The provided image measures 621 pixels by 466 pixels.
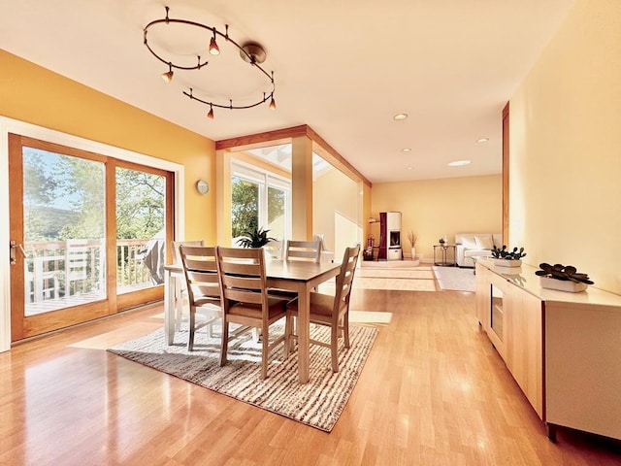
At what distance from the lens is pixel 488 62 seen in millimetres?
2535

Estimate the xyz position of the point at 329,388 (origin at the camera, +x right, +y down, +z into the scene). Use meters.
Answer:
(0.12, 1.02, 1.84)

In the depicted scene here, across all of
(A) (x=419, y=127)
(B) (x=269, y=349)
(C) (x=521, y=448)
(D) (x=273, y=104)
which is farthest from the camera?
(A) (x=419, y=127)

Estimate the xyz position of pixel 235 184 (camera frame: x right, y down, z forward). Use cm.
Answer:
(-147, -94, 550)

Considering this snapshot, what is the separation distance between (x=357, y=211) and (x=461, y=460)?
7103 mm

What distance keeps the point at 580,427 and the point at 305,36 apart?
2.91 metres

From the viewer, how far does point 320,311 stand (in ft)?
6.89

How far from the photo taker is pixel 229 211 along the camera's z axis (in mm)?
4957

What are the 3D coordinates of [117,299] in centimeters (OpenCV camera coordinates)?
(-236, 81, 343)

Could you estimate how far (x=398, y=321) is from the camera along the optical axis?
319cm

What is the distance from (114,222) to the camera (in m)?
3.36

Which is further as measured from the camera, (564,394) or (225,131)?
(225,131)

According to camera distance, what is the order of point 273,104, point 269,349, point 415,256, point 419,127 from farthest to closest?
point 415,256 → point 419,127 → point 273,104 → point 269,349

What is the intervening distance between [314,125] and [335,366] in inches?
128

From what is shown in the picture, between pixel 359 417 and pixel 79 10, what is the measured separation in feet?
10.6

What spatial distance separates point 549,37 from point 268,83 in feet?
7.89

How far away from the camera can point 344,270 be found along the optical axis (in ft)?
6.68

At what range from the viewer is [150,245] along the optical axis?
12.8 ft

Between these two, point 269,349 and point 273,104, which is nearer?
point 269,349

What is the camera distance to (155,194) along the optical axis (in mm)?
3932

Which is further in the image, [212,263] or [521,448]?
[212,263]

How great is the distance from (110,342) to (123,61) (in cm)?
258

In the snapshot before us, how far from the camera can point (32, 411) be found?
1612mm
